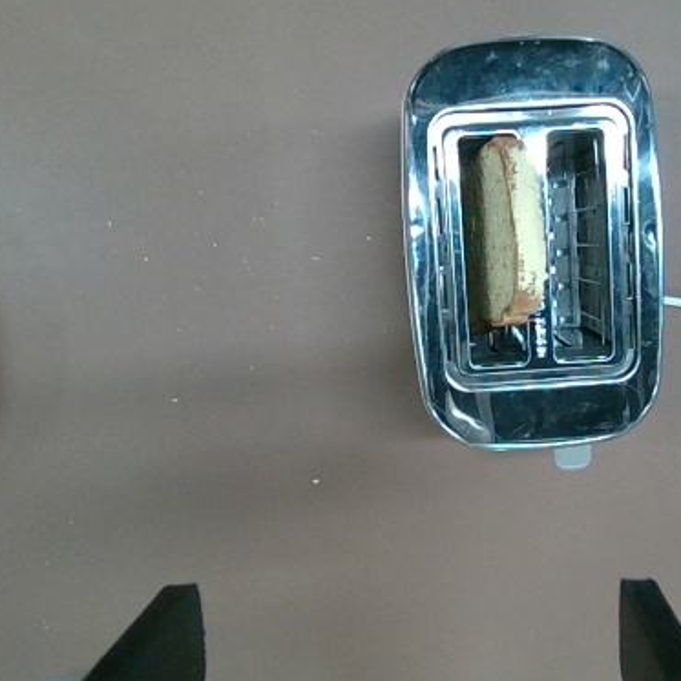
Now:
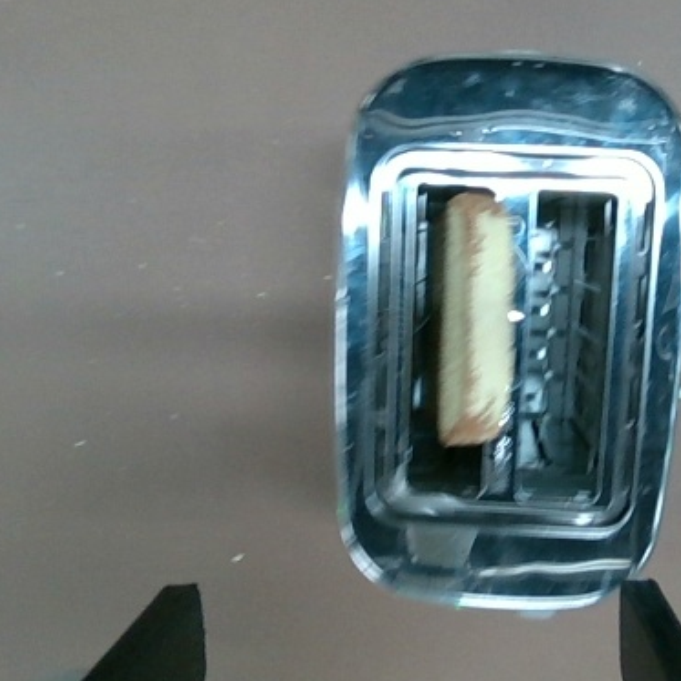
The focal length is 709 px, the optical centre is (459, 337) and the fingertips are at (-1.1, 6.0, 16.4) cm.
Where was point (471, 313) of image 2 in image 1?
[515, 215]
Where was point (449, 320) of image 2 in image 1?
[494, 231]
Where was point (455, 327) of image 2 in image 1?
[501, 232]
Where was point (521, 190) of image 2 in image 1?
[534, 134]
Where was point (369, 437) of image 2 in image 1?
[441, 328]
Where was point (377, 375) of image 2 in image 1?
[441, 281]
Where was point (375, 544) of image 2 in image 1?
[453, 409]
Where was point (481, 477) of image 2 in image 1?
[525, 351]
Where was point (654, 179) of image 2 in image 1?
[628, 117]
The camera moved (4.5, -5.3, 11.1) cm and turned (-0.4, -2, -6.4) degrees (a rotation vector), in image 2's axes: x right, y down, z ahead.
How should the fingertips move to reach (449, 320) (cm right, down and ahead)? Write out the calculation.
In image 1: (494, 231)
Lens distortion: small
With the camera's turn undone = (494, 231) rotated by (0.4, 2, 6.4) degrees = (531, 232)
Parallax in y = 232 - 320 = -88 px
Pixels from centre = 232 - 337 = -105 px
Depth = (focal length * move down - pixels from centre * move ahead) / parallax = (709 * (-5.3) - (-105) * 11.1) / (-88) = (-3757.7 - (-1165.5)) / (-88) = -2592.2 / (-88) = 29.5 cm
Right of the camera = (x - centre x) * depth / focal length = (449 - 459) * 29.5 / 709 = -0.4 cm
Down from the camera = (y - centre y) * depth / focal length = (320 - 337) * 29.5 / 709 = -0.7 cm
Offset = (right, down, depth) - fingertips = (-0.4, -0.7, 29.5) - (-1.1, 6.0, 16.4) = (0.7, -6.7, 13.1) cm
Between the fingers? no
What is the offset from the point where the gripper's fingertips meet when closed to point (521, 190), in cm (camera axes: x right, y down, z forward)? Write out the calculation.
In image 1: (534, 134)
Lens distortion: small
With the camera's turn undone = (534, 134) rotated by (0.4, 2, 6.4) degrees = (582, 139)
Parallax in x = 582 - 521 = 61 px
Pixels from centre = 582 - 459 = 123 px
Depth = (focal length * move right - pixels from centre * move ahead) / parallax = (709 * 4.5 - 123 * 11.1) / 61 = (3190.5 - 1365.3) / 61 = 1825.2 / 61 = 29.9 cm
Right of the camera = (x - centre x) * depth / focal length = (521 - 459) * 29.9 / 709 = 2.6 cm
Down from the camera = (y - centre y) * depth / focal length = (190 - 337) * 29.9 / 709 = -6.2 cm
Offset = (right, down, depth) - fingertips = (2.6, -6.2, 29.9) - (-1.1, 6.0, 16.4) = (3.7, -12.2, 13.5) cm
Between the fingers? no
